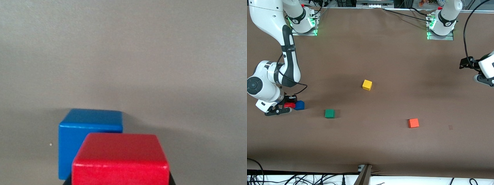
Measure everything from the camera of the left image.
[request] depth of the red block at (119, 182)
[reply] around 116 millimetres
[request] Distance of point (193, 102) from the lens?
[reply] around 220 millimetres
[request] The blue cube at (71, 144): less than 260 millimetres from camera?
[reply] yes
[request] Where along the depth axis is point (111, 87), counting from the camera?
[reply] around 216 millimetres
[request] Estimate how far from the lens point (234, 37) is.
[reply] around 209 millimetres
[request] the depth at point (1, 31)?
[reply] around 208 millimetres
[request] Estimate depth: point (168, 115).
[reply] around 222 millimetres
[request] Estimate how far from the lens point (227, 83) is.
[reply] around 217 millimetres
